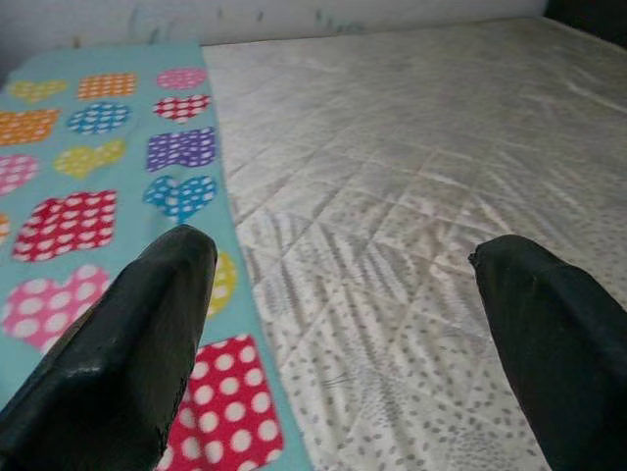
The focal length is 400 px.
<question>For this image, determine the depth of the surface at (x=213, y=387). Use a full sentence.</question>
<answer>From the viewpoint of this photo, the surface at (x=213, y=387) is 434 millimeters away.</answer>
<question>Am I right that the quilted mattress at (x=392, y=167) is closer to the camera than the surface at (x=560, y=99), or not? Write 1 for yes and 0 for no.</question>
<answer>1</answer>
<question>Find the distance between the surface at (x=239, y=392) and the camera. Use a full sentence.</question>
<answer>The camera's distance to the surface at (x=239, y=392) comes out to 431 millimeters.</answer>
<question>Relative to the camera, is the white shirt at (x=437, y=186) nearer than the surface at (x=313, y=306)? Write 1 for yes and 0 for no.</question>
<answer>This image doesn't seem to have a white shirt in it.</answer>
